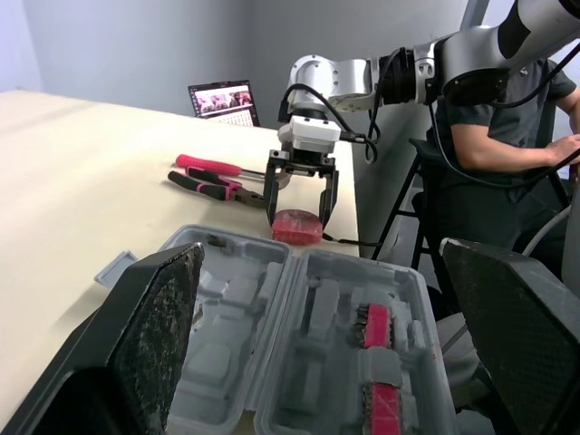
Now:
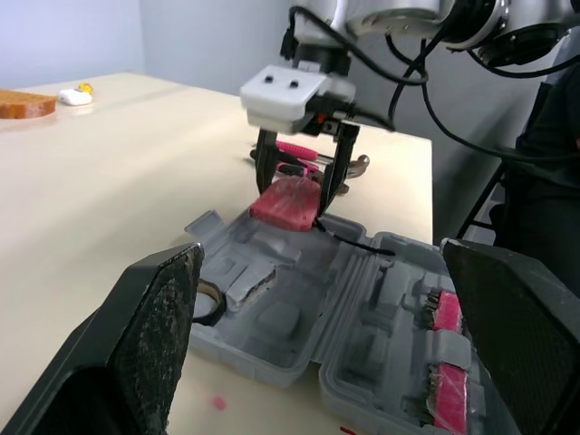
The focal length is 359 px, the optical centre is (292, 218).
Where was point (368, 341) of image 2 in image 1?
[303, 371]
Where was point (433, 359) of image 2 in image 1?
[366, 380]
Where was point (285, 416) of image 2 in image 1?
out of view
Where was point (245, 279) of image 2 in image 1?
hidden
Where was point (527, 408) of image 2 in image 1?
on the gripper
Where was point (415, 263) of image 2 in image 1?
[343, 278]
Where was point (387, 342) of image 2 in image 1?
[321, 368]
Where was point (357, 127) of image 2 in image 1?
moved
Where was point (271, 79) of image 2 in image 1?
moved
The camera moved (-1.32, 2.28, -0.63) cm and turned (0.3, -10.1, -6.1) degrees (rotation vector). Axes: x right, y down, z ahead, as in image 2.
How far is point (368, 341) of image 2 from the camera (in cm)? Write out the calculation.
Same point in image 1: (303, 371)
Lens distortion: small
With the camera's turn undone = (303, 371) rotated by (-0.3, 10.1, 6.1) degrees = (350, 380)
Parallax in y = 380 - 341 = 39 px
Pixels from centre = 380 - 218 = 162 px
Depth = (focal length · move down - pixels from centre · move ahead) / parallax = (359 · 2.28 - 162 · (-0.63)) / 39 = (818.52 - (-102.06)) / 39 = 920.58 / 39 = 23.6 cm
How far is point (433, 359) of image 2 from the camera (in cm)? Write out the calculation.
Same point in image 1: (366, 380)
Lens distortion: small
With the camera's turn undone = (366, 380) rotated by (-0.3, 10.1, 6.1) degrees = (416, 401)
Parallax in y = 401 - 359 = 42 px
Pixels from centre = 401 - 218 = 183 px
Depth = (focal length · move down - pixels from centre · move ahead) / parallax = (359 · 2.28 - 183 · (-0.63)) / 42 = (818.52 - (-115.29)) / 42 = 933.81 / 42 = 22.2 cm
